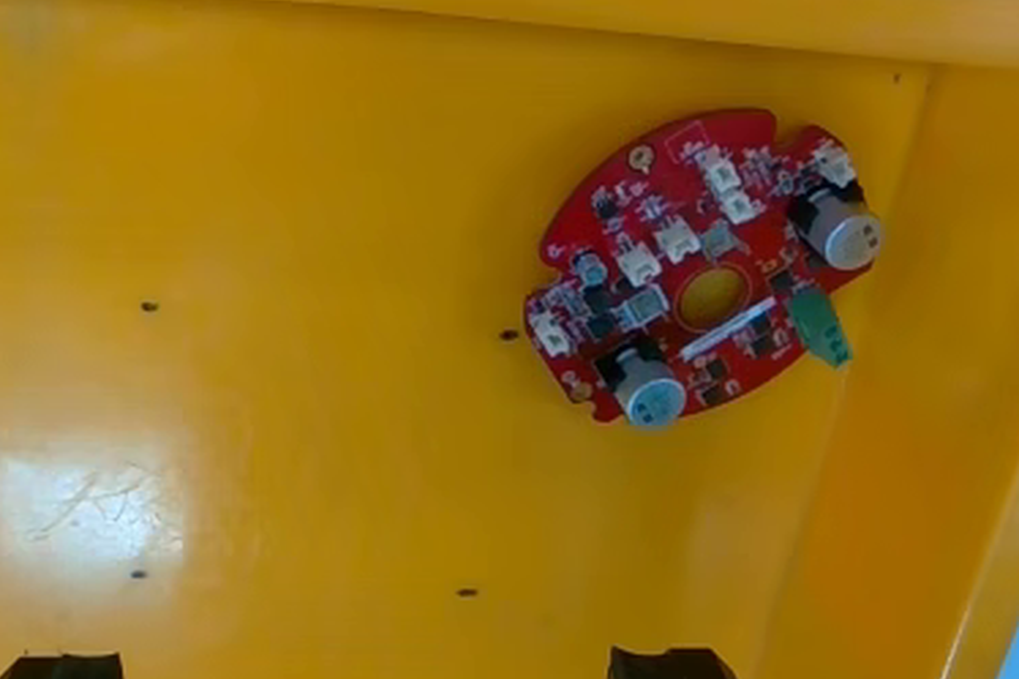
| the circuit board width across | 0.09 metres. |
